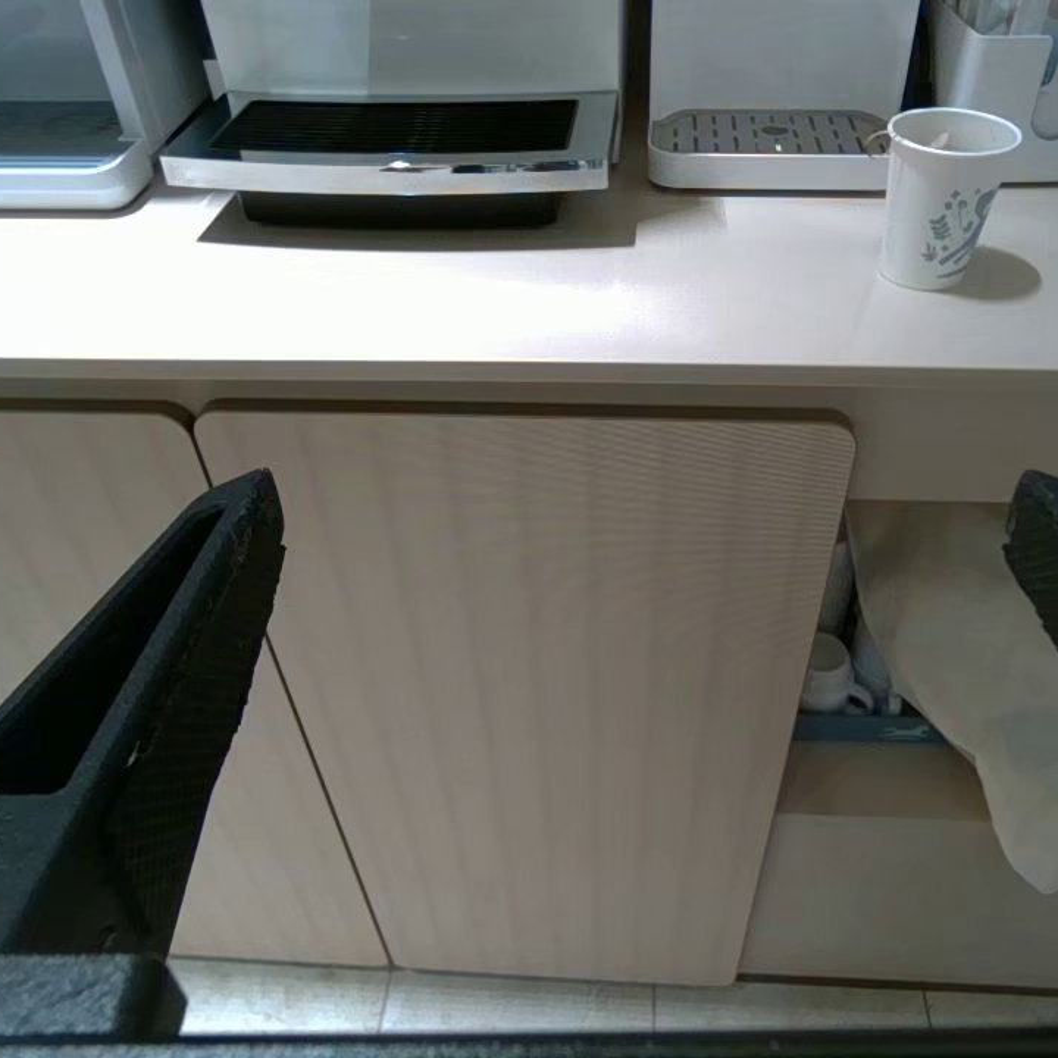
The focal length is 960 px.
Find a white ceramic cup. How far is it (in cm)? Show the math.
Pixel: (832, 692)
Edges: (837, 639), (837, 711)
Apparent span = 711 - 639 = 72 px
Physical span ≈ 6.9 cm
Distance = focal length · physical span / apparent span = 960 · 6.9 / 72 = 92.0 cm
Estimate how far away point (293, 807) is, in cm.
90.6
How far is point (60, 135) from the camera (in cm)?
75.1
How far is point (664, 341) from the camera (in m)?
0.57
